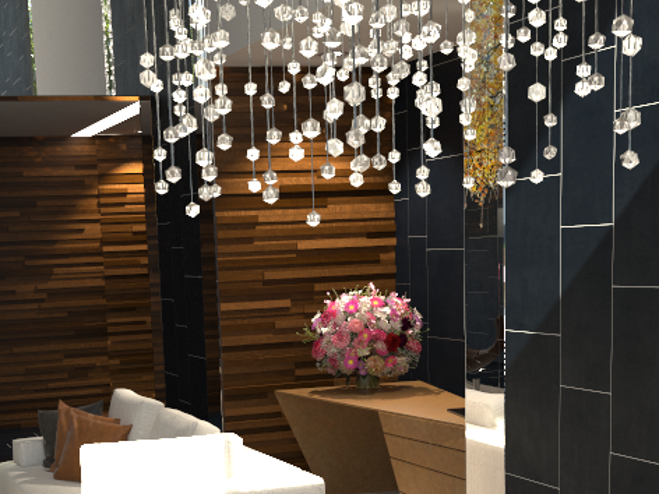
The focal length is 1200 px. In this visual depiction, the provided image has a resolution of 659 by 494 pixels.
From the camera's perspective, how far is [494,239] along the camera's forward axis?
478 centimetres

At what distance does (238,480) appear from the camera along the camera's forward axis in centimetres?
499

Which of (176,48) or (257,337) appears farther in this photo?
(257,337)

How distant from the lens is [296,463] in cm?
812

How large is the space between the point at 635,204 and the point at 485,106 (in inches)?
39.3

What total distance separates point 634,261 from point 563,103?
2.19 feet

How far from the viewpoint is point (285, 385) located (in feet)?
26.5

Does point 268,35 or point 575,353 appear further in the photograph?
point 575,353

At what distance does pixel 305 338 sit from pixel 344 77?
15.4 ft

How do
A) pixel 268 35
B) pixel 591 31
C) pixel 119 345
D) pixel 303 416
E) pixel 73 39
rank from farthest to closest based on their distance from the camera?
1. pixel 119 345
2. pixel 73 39
3. pixel 303 416
4. pixel 591 31
5. pixel 268 35

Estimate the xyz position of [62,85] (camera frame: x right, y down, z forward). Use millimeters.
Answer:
(-1938, -1152, 8914)

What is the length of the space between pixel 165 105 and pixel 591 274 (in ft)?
16.9

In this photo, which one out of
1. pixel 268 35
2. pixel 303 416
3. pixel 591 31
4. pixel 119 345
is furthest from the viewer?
pixel 119 345

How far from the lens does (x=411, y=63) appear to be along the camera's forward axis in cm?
818

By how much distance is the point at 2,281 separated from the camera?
11.6 metres

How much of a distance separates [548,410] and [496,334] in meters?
0.44

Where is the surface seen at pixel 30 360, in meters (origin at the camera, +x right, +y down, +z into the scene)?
(-2.93, 1.09, 11.63)

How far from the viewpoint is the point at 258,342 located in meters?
8.02

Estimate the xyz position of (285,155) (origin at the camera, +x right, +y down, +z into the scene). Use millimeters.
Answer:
(-295, -582, 8122)

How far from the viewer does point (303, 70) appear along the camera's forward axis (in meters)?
8.16

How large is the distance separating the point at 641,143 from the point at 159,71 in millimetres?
5476

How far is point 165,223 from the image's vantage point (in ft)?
29.4

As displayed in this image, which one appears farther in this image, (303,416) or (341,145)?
(303,416)
